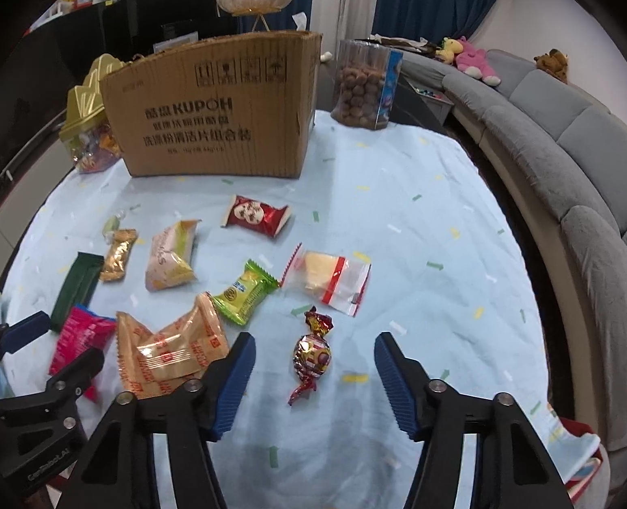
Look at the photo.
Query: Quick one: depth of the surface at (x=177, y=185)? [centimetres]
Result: 24.9 centimetres
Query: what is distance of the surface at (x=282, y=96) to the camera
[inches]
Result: 7.1 inches
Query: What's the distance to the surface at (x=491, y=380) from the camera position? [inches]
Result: 5.4 inches
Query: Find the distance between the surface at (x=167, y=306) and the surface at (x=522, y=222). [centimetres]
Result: 121.5 centimetres
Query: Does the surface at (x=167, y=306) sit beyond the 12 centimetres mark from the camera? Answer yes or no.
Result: yes
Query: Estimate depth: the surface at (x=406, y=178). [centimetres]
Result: 27.3 centimetres
